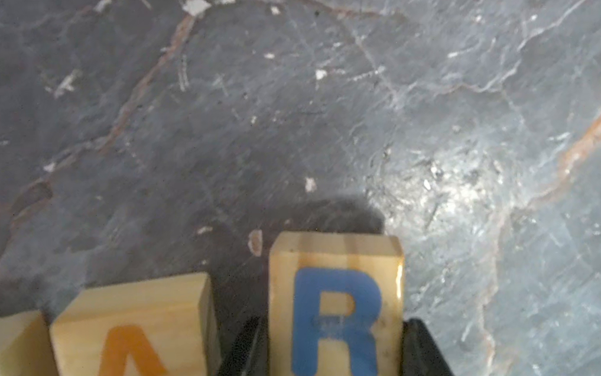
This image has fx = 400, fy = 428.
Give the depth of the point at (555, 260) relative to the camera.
111 mm
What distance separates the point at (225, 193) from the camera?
100 mm
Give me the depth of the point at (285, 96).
94 mm
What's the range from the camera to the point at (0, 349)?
94 mm
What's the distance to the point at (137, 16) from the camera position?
87 mm
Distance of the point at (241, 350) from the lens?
88 mm
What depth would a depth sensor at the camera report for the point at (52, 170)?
96 mm
